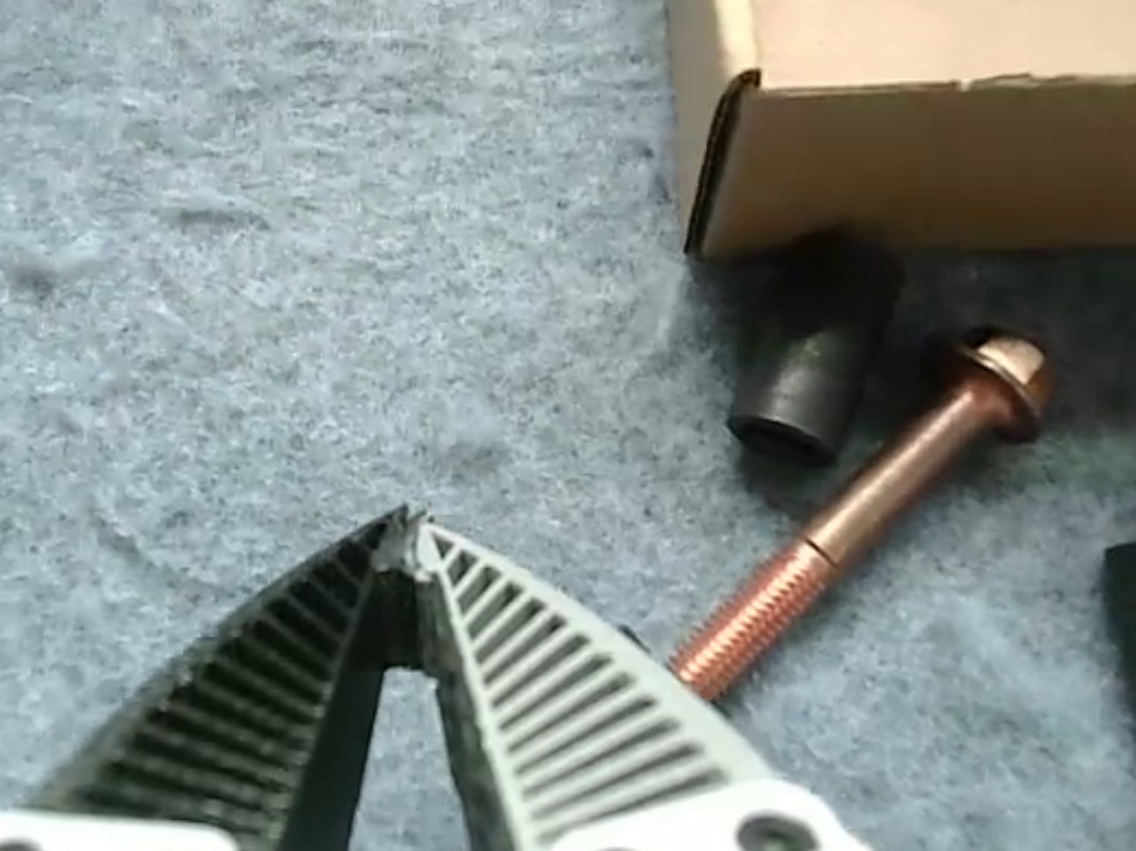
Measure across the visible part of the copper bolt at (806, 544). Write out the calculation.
Real size ≈ 7.1 cm
Edges: (676, 652), (1041, 352)
Apparent size = √((1041 - 676)² + (652 - 352)²) = 472 px
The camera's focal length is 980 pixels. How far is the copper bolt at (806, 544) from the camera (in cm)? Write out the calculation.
Distance = focal length × real size / apparent size = 980 × 7.1 / 472 = 14.7 cm
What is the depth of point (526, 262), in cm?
17.7
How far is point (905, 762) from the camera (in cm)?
14.5
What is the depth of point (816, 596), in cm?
15.0
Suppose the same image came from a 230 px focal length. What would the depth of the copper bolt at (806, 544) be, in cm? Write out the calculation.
Distance = focal length × real size / apparent size = 230 × 7.1 / 472 = 3.5 cm
